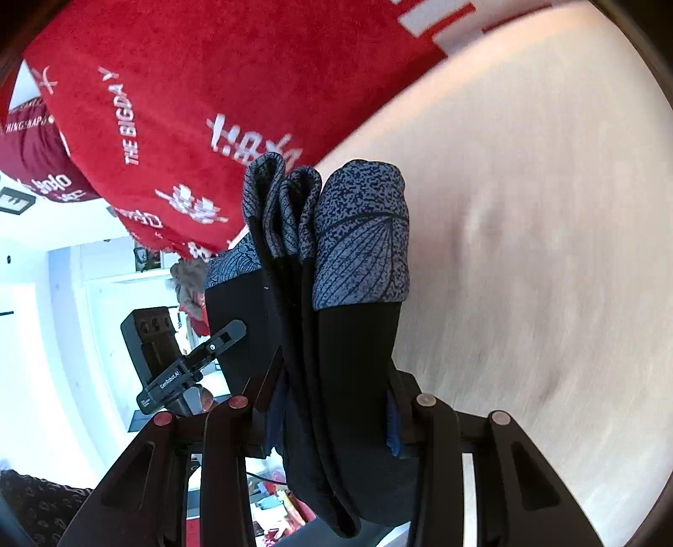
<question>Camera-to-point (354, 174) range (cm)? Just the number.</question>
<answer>9.5</answer>
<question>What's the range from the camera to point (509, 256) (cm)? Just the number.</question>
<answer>12.0</answer>
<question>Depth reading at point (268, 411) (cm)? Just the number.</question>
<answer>7.8</answer>
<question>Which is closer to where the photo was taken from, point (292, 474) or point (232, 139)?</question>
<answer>point (292, 474)</answer>
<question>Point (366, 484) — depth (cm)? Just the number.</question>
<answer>8.9</answer>
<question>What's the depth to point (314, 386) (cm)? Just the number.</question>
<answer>9.3</answer>
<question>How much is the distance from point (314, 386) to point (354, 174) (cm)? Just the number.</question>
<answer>8.3</answer>
